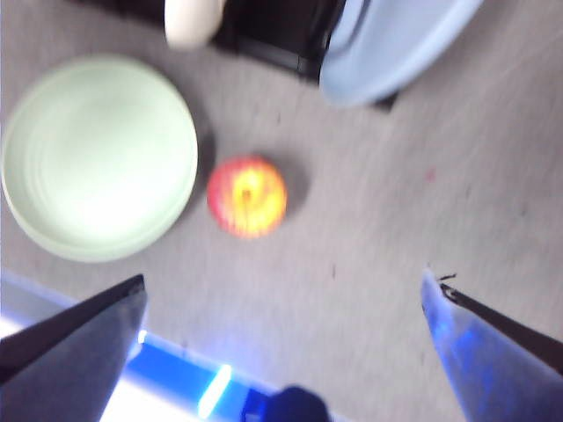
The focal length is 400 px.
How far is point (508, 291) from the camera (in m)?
0.366
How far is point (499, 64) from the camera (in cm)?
38.4
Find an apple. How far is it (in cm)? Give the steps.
Pixel: (247, 197)
Endpoints: (230, 162), (266, 234)
Size in the image = √((266 − 230)² + (234 − 162)²) = 80 px
Actual size ≈ 6.9 cm
Depth = focal length × actual size / size in the image = 400 × 6.9 / 80 = 34.5 cm
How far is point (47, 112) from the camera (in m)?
0.405
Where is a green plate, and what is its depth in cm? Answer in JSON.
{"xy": [98, 156], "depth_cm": 40.9}
